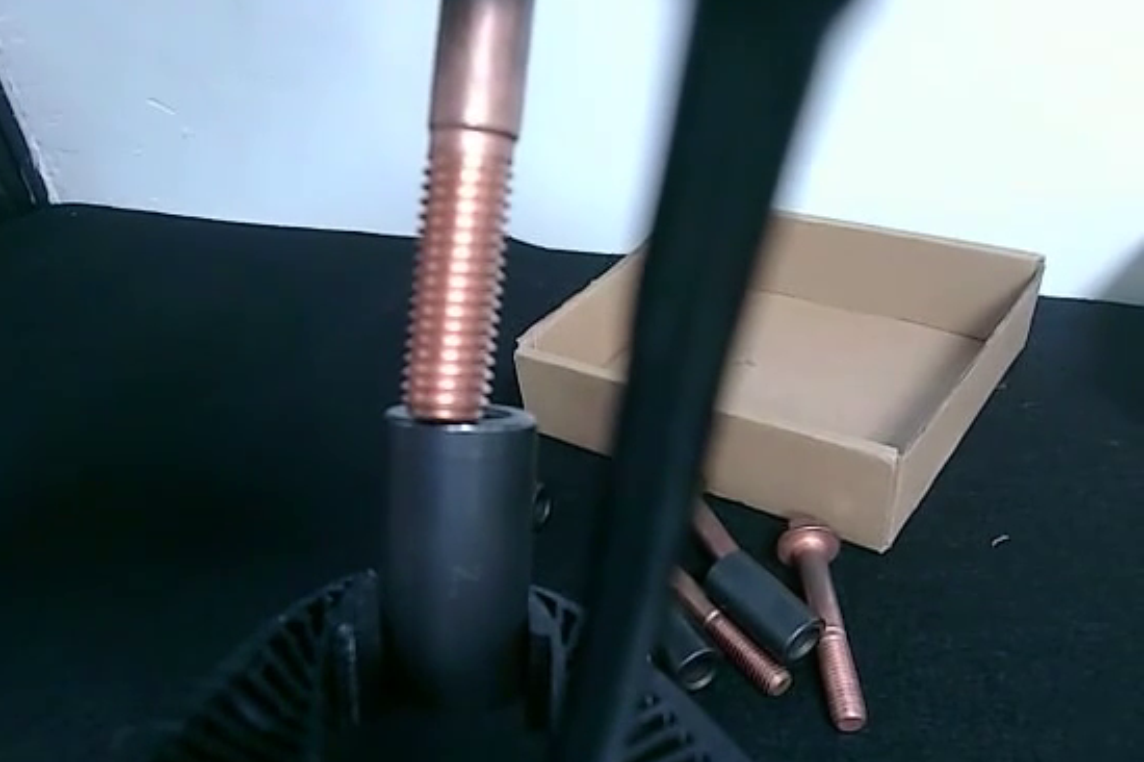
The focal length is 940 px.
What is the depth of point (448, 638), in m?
0.118
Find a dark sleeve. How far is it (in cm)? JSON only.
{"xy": [462, 550], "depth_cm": 11.6}
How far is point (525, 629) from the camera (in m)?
0.124
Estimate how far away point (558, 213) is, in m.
0.492
